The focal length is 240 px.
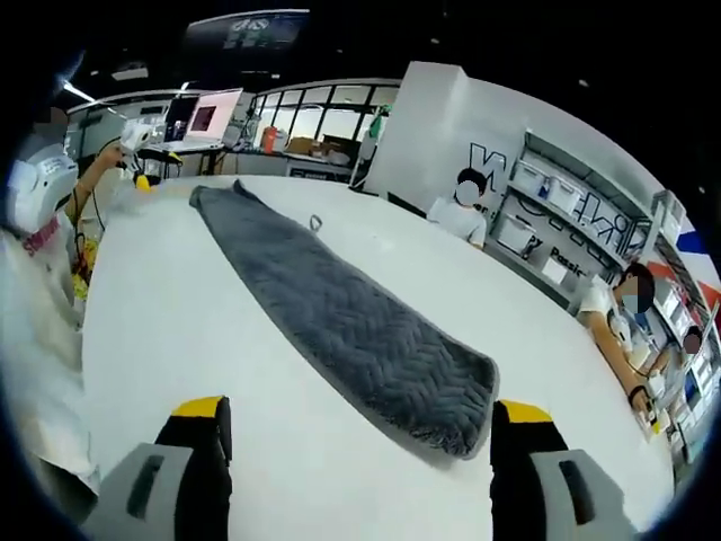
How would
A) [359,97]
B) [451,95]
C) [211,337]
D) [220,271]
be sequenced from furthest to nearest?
[359,97], [451,95], [220,271], [211,337]

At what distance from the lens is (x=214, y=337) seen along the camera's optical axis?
190 millimetres

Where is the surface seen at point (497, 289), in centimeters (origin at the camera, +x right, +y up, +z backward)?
(36.6, 0.0, -57.0)

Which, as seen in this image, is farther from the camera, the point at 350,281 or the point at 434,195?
the point at 434,195

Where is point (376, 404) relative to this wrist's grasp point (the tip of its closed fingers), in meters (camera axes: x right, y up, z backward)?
(0.001, -0.041, -0.054)

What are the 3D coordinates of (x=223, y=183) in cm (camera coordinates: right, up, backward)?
(-48.3, 36.9, -66.1)

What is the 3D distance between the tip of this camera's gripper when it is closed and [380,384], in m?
0.076

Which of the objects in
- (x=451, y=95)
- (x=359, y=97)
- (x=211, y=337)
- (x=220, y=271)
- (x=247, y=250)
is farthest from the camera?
(x=359, y=97)

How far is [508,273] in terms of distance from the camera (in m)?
0.797

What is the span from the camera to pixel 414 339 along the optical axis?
0.268 metres

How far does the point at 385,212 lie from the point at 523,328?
0.665 meters

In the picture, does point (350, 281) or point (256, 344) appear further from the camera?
point (350, 281)

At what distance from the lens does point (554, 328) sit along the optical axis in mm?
499

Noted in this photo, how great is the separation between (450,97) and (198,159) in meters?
3.063

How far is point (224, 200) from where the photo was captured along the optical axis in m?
0.419

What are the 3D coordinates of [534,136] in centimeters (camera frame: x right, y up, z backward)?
(160.9, 142.4, -142.1)

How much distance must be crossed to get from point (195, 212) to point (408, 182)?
2767 millimetres

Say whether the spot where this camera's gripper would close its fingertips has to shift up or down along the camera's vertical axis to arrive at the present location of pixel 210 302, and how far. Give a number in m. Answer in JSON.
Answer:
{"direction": "up", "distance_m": 0.040}

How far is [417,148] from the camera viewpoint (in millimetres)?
2545

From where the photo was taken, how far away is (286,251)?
33.7cm

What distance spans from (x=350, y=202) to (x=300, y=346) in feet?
2.467

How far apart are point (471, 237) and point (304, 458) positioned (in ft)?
5.593

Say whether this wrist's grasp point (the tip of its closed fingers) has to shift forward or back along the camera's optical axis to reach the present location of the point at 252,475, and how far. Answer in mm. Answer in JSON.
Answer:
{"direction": "back", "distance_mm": 21}

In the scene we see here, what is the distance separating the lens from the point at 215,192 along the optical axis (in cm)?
45.1

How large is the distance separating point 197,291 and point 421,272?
15.96 inches

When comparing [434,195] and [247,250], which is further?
[434,195]

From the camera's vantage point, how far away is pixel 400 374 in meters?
0.216
